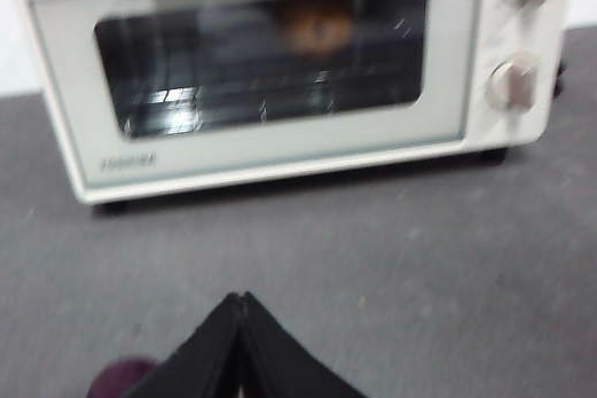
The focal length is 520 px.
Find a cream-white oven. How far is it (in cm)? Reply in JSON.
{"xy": [211, 57], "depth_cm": 35.6}
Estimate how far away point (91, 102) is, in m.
0.359
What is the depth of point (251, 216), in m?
0.404
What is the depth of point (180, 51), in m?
0.351
